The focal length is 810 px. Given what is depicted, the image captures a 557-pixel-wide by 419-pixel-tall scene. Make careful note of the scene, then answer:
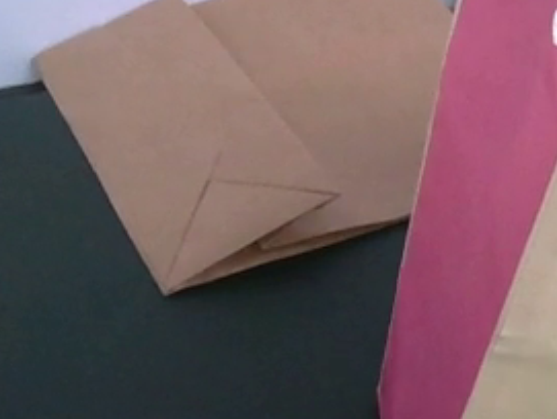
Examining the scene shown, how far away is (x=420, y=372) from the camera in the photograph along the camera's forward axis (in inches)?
11.69

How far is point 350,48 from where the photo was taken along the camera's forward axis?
2.021ft

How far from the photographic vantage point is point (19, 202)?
0.52m

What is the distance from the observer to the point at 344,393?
413 mm

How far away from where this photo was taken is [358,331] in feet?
1.46

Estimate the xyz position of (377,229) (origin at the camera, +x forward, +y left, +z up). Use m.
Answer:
(0.507, -0.063, -0.012)

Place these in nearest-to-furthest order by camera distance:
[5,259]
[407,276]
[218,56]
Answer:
[407,276] → [5,259] → [218,56]

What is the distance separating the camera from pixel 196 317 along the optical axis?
1.480ft

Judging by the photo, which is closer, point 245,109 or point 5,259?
point 5,259

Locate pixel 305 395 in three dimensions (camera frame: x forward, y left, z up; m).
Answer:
(0.412, -0.014, -0.096)

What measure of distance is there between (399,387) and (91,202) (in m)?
0.26

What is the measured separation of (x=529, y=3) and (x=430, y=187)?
3.81 inches

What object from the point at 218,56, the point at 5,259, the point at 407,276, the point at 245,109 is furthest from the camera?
the point at 218,56

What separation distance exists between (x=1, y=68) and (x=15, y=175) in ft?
0.41

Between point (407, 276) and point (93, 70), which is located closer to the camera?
point (407, 276)

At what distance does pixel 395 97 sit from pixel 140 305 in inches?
9.55

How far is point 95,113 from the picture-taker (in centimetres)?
57.0

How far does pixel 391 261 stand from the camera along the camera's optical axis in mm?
488

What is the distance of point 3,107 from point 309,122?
20.5 cm

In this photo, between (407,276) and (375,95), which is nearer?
(407,276)

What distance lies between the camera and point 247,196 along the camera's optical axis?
489 millimetres

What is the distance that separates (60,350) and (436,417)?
0.770ft

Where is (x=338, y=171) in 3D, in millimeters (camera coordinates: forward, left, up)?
(536, -40, 24)
